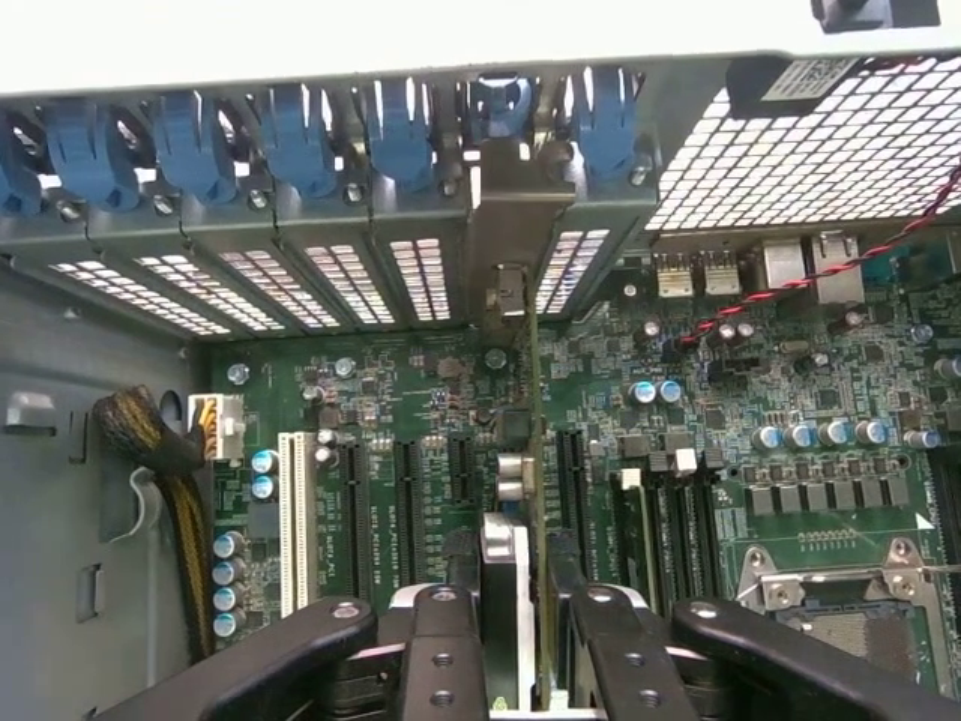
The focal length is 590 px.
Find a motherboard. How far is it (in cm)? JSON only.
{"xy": [759, 464], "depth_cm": 22.5}
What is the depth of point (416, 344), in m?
0.23
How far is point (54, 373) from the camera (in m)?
0.15
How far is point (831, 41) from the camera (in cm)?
8.9
